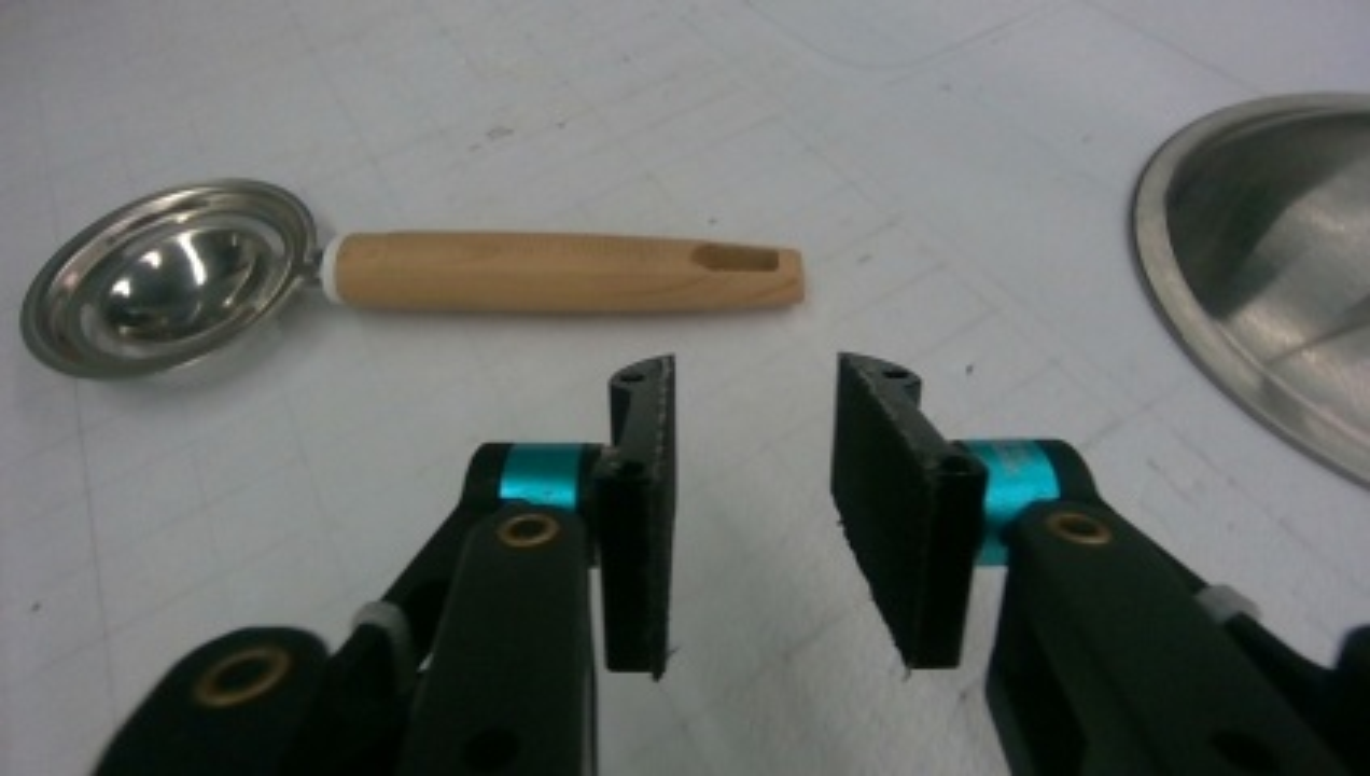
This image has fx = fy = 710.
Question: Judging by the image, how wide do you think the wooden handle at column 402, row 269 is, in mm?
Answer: 20 mm

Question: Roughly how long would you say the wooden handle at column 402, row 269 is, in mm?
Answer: 120 mm

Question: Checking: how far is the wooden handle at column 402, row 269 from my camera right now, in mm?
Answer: 175 mm

